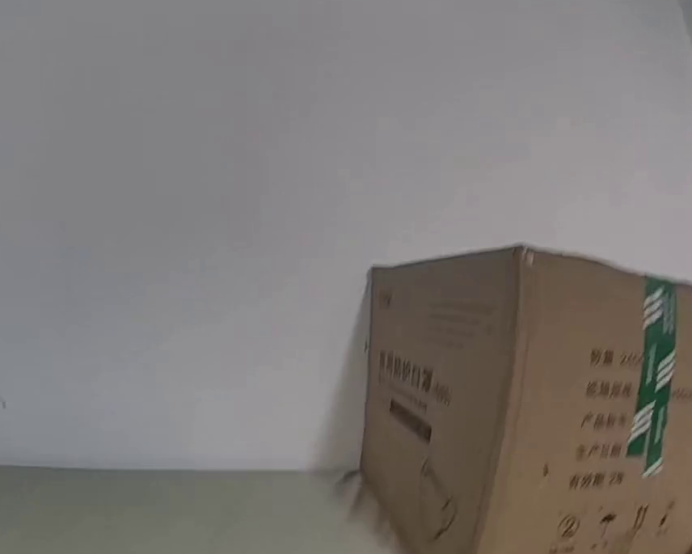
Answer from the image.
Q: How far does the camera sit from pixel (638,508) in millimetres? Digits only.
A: 569
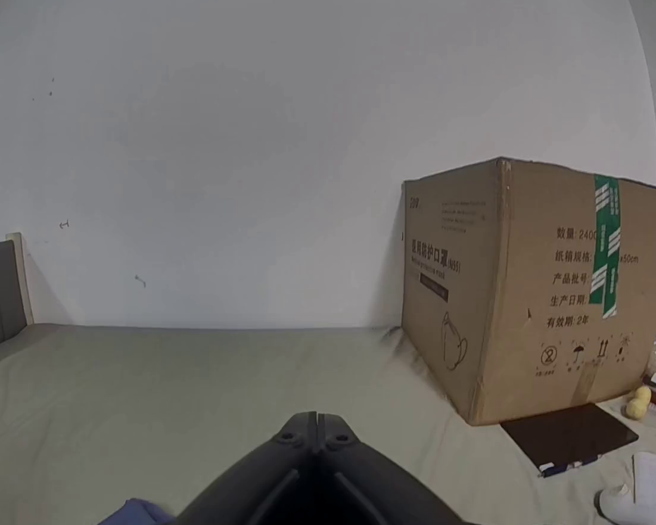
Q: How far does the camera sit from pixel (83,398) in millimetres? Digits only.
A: 586
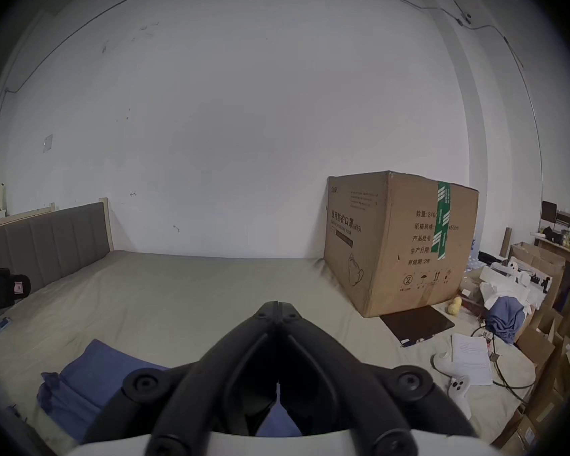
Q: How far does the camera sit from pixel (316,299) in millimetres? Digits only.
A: 712
